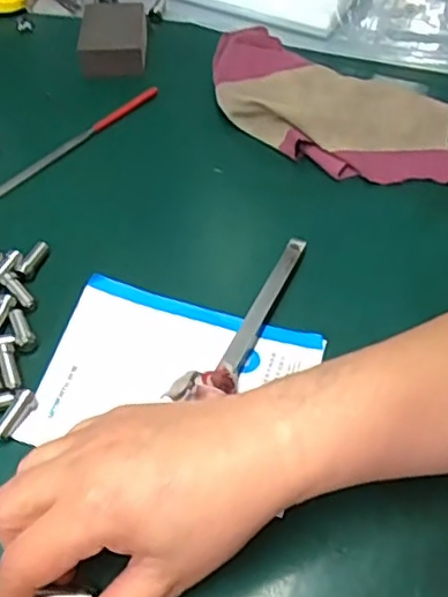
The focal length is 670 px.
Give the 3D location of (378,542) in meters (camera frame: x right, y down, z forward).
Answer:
(0.069, 0.109, 0.306)

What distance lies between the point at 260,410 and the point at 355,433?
1.55 inches

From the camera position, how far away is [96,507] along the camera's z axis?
0.252 metres

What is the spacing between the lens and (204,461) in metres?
0.263

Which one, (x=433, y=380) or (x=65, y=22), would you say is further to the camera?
(x=65, y=22)

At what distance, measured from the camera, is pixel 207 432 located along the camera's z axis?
10.78 inches

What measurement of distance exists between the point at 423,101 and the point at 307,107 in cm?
8.2

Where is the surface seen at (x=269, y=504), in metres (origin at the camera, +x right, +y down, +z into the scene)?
(0.018, 0.081, 0.268)

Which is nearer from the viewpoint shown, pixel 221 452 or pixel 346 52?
pixel 221 452

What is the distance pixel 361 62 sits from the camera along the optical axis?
1.764ft

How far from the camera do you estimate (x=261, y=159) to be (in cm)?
47.3

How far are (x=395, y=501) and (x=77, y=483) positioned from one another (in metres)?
0.145

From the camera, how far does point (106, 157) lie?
1.553ft

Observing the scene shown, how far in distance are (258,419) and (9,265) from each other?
0.657 feet

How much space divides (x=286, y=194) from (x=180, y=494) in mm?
250

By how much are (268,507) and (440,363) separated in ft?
0.333

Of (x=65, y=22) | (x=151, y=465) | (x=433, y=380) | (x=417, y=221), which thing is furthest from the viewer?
(x=65, y=22)

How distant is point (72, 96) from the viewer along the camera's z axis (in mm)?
531

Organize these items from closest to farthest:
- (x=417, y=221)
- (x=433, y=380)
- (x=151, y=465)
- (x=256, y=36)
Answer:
(x=151, y=465) → (x=433, y=380) → (x=417, y=221) → (x=256, y=36)

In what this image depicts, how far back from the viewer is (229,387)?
0.341 m

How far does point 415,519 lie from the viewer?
0.309 meters

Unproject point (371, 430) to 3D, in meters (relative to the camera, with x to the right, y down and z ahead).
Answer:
(0.060, 0.054, 0.278)

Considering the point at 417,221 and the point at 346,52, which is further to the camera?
the point at 346,52
